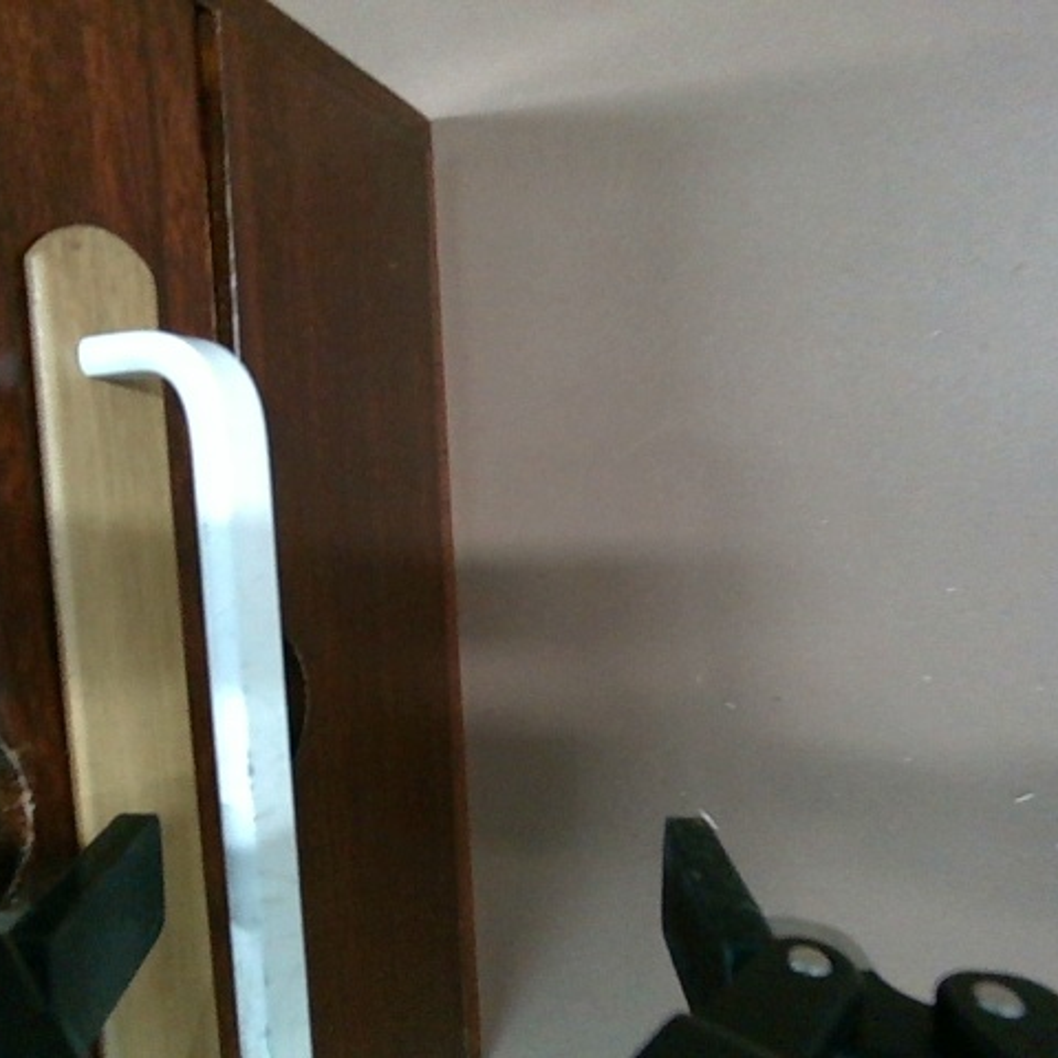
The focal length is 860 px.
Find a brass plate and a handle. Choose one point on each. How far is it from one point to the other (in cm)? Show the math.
Brass plate: at (104, 618), depth ≈ 14.6 cm
Handle: at (243, 728), depth ≈ 14.2 cm
Offset across the image ≈ 3.1 cm
Depth offset = 14.6 - 14.2 = 0.4 cm
Total distance = sqrt(offset across the image^2 + depth offset^2) = sqrt(3.1^2 + 0.4^2) = 3.1 cm
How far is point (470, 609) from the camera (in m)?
0.299
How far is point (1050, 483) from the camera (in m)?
0.222
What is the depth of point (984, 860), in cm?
23.7
